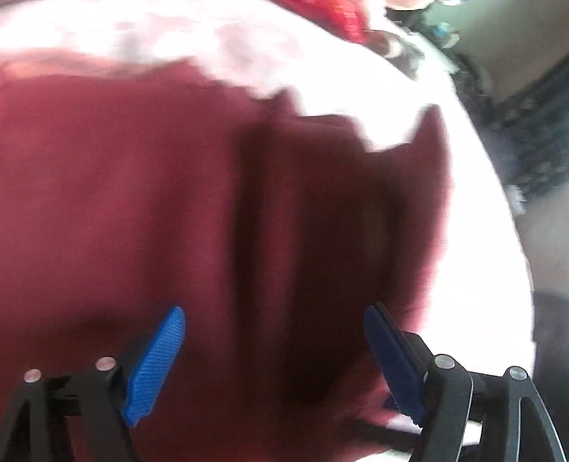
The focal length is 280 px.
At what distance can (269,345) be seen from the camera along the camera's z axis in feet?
0.451

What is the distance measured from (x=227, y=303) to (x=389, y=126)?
33.7cm

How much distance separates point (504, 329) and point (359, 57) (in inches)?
21.46

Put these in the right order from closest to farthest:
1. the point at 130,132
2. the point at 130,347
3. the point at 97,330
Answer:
the point at 130,347 < the point at 97,330 < the point at 130,132

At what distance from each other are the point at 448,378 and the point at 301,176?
0.488ft

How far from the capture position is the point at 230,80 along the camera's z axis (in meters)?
0.253

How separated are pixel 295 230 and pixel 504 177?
2.318 m

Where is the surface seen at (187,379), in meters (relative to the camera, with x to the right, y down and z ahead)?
(-0.046, 0.072, 0.118)

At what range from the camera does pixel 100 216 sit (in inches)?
4.91

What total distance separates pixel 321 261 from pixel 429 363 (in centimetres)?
9.6

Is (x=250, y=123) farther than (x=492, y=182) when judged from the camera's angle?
No

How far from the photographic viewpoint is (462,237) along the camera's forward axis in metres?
0.356

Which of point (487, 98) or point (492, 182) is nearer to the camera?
point (492, 182)

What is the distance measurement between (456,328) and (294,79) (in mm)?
356

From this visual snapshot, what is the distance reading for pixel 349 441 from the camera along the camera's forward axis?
11.3cm

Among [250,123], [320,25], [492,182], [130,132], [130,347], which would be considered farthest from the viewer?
[492,182]

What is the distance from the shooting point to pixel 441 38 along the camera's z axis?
1.182m

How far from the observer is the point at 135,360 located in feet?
0.238

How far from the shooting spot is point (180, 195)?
149 millimetres

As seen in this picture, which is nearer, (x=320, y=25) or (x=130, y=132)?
(x=130, y=132)

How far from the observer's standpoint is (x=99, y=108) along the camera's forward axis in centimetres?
14.7

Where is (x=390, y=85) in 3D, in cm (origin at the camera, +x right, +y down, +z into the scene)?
(19.0, -25.7, 42.9)

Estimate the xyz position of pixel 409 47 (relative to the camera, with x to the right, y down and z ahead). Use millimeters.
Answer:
(287, -410, 492)
